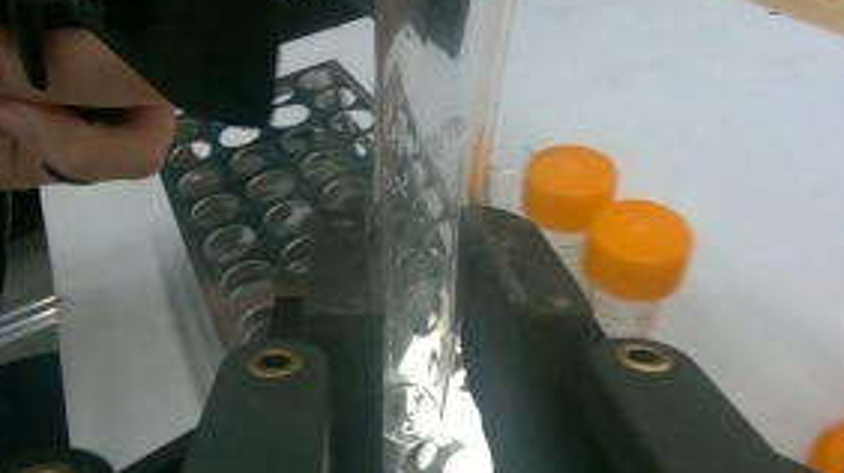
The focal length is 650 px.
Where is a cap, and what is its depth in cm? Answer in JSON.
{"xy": [635, 258], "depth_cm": 12.8}
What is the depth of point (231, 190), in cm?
25.9
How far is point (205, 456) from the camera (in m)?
0.058
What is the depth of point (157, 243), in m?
0.360
